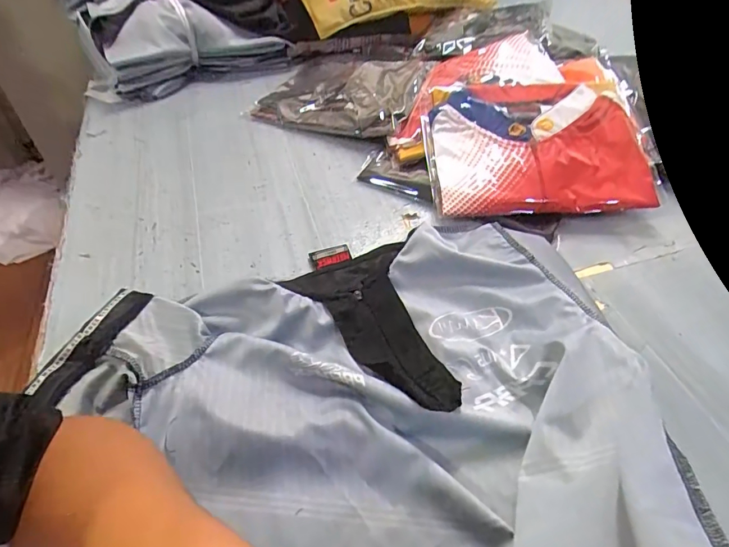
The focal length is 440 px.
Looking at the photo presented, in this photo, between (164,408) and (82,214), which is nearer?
(164,408)

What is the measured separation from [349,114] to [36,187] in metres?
1.58

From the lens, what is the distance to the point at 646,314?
430 mm

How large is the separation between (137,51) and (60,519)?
33.48 inches

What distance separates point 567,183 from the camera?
1.689ft

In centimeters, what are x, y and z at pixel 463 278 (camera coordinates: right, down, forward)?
(9.3, 0.4, 41.4)

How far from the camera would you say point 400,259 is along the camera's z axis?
41.6 cm

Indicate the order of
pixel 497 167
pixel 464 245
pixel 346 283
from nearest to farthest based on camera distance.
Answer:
pixel 346 283
pixel 464 245
pixel 497 167

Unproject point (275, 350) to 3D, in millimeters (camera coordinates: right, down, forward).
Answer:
(-71, 61, 348)

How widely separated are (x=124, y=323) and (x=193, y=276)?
0.09m

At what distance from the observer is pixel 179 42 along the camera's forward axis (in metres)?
0.78

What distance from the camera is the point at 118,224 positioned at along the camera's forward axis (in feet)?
1.64

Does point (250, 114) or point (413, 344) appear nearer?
point (413, 344)

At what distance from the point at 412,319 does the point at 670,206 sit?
0.38 metres

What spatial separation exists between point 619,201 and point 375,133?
12.79 inches

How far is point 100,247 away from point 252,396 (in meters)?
0.27

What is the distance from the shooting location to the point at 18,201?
1.60m

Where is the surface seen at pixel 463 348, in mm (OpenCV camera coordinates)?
(84, 64, 376)

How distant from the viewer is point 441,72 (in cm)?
68.9

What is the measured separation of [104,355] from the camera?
1.137 ft

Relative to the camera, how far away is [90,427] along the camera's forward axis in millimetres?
248

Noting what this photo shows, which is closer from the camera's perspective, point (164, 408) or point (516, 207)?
point (164, 408)

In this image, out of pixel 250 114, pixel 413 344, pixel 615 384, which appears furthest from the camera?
pixel 250 114
